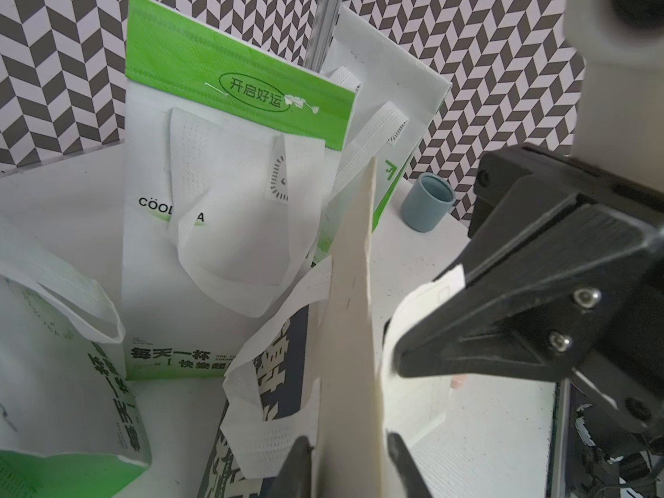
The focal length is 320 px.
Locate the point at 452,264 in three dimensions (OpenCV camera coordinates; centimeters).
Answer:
(4.1, 0.5, 10.9)

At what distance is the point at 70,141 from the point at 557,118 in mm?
727

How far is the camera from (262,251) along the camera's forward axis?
211 mm

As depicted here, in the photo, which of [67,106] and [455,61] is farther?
[455,61]

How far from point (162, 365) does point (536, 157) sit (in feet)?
0.980

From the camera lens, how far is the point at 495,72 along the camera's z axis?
1.873 ft

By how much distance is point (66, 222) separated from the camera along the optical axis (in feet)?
1.168

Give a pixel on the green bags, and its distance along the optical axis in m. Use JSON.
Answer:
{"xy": [223, 176], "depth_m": 0.183}

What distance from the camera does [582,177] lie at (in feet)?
0.385

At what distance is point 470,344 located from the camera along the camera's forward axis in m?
0.117

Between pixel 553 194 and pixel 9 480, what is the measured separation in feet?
0.929

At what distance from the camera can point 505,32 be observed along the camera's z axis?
1.771 ft

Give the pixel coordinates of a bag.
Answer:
(347, 375)

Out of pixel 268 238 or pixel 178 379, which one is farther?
pixel 178 379

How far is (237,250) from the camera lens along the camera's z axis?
206 mm

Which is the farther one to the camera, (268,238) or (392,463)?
(268,238)

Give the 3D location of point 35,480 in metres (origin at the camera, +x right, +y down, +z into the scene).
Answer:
(-0.168, 0.123, 0.178)

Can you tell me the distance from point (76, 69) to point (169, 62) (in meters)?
0.324

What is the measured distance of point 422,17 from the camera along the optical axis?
1.944 feet
